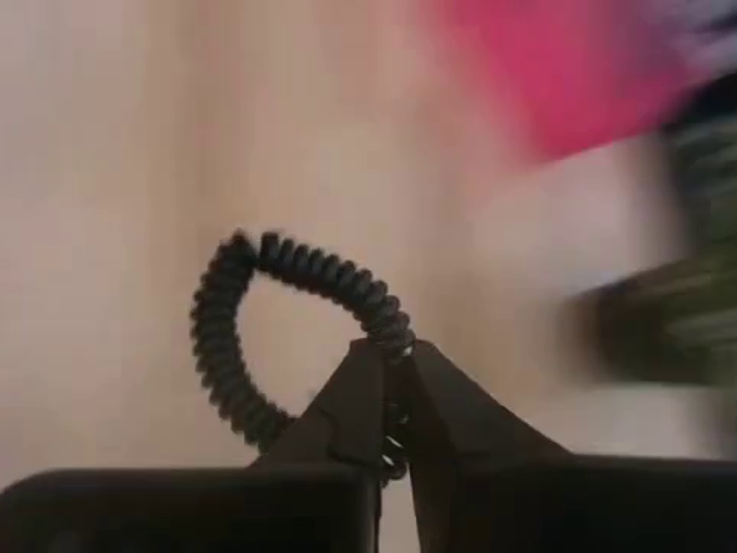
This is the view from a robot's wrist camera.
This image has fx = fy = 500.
depth of pixel (570,168): 15.2 inches.
farther from lens, pixel (532,338) or pixel (301,180): Pixel (532,338).
pixel (404,157) camera depth: 11.5 inches.
pixel (301,180) to pixel (532,338) straight line: 6.8 inches.
pixel (48,68) depth value: 7.6 inches.
